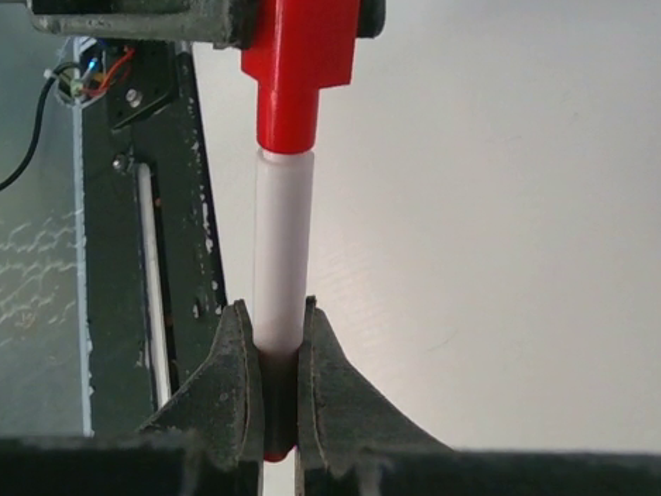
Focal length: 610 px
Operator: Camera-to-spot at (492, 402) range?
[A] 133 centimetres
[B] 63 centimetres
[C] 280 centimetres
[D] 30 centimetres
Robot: [D] 30 centimetres
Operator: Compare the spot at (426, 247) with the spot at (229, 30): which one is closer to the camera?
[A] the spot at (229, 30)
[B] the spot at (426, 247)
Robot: [A] the spot at (229, 30)
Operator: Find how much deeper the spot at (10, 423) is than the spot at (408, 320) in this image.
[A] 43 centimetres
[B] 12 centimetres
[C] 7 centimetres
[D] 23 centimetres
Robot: [B] 12 centimetres
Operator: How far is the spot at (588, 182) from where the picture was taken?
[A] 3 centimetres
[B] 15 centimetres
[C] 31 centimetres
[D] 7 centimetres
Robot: [C] 31 centimetres
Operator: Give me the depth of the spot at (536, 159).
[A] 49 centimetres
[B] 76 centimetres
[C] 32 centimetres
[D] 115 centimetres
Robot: [C] 32 centimetres
